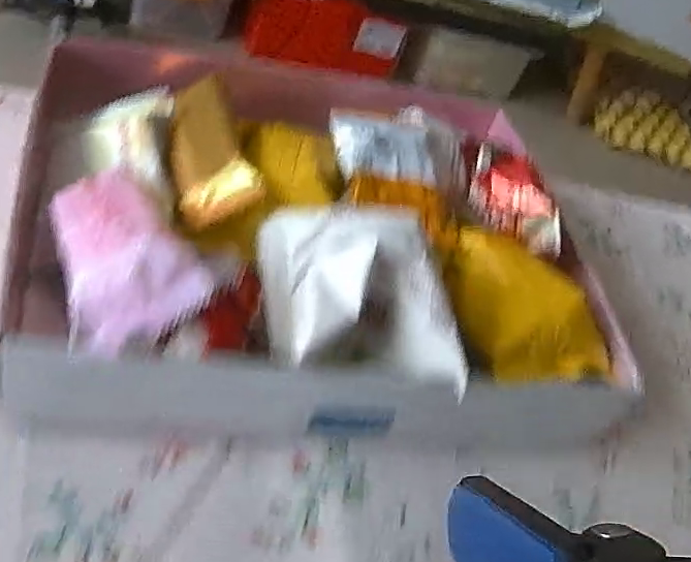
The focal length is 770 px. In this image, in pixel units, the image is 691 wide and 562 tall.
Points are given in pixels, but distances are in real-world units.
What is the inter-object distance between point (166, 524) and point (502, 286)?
0.157 m

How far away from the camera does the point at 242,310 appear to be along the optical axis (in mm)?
268

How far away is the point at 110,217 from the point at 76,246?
1.5 cm

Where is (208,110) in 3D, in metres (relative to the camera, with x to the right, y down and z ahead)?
(-0.059, -0.075, 0.329)

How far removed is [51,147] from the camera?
331 millimetres

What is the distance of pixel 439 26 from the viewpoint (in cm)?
111.9

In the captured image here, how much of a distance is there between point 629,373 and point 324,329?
145 mm

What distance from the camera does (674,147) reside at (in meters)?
1.380

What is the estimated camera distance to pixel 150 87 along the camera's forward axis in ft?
1.203

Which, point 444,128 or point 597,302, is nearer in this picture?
point 597,302

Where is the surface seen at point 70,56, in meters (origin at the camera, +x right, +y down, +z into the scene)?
(-0.129, -0.109, 0.343)

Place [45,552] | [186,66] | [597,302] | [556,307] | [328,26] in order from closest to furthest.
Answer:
[45,552] → [556,307] → [597,302] → [186,66] → [328,26]

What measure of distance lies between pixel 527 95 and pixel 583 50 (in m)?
0.134

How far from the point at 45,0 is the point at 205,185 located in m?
0.720

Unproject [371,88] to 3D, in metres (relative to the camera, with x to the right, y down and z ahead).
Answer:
(0.015, -0.101, 0.400)

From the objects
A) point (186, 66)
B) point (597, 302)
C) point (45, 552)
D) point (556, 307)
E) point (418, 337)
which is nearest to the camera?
point (45, 552)

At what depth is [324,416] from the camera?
0.265 metres

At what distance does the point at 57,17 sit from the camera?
2.914 ft

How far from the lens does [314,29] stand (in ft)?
3.525

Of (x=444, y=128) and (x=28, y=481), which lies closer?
(x=28, y=481)

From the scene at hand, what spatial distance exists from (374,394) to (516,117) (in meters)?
1.078

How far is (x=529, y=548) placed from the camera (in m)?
0.108

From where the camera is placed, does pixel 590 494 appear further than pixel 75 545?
Yes
